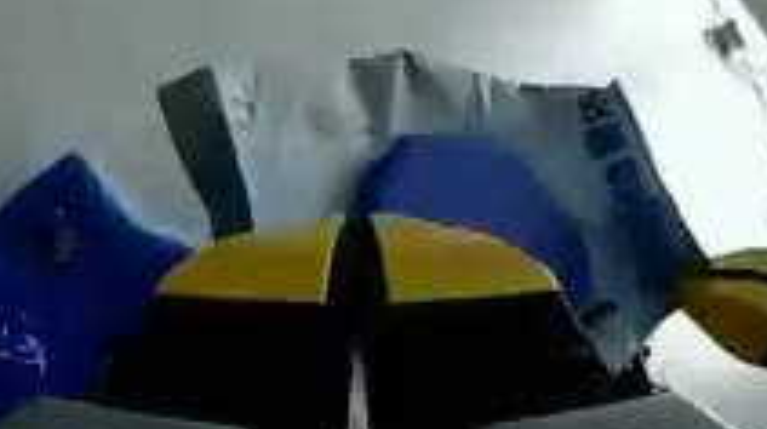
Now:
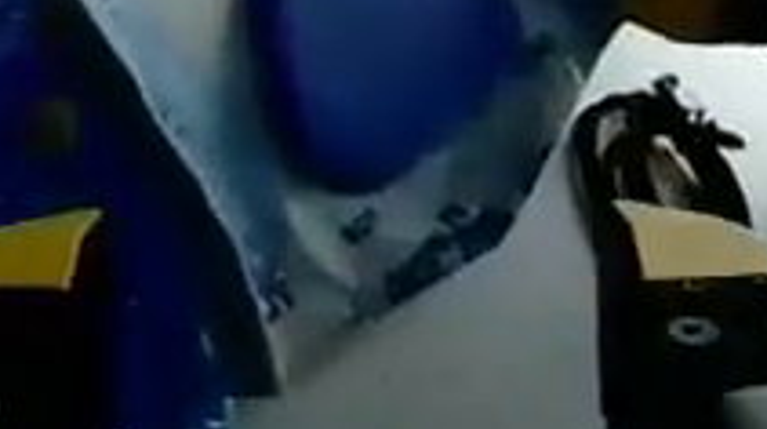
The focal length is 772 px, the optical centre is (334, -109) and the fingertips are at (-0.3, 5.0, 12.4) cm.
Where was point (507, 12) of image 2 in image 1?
[581, 273]
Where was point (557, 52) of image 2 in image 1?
[615, 323]
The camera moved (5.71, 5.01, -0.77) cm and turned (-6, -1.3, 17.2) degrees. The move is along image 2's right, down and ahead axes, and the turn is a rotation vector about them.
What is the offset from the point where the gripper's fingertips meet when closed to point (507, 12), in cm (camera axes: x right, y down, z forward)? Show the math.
In image 1: (581, 273)
Lens distortion: too large to triangulate
Depth by eye ≈ 25.8 cm
Right of the camera = (x - centre x) * depth / focal length = (507 - 334) * 25.8 / 772 = 5.8 cm
Down from the camera = (y - centre y) * depth / focal length = (12 - (-109)) * 25.8 / 772 = 4.0 cm
From the fingertips = (right, down, depth) - fingertips = (5.8, 4.0, 25.8) - (-0.3, 5.0, 12.4) = (6.1, -1.0, 13.4) cm
Is that point where the fingertips would close? no
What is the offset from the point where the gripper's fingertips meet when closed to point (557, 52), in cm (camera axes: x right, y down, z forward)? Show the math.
In image 1: (615, 323)
Lens distortion: too large to triangulate
Depth by eye ≈ 25.6 cm
Right of the camera ≈ 7.8 cm
Down from the camera ≈ 5.6 cm
From the fingertips = (right, down, depth) - fingertips = (7.8, 5.6, 25.6) - (-0.3, 5.0, 12.4) = (8.1, 0.6, 13.2) cm
Is that point where the fingertips would close? no
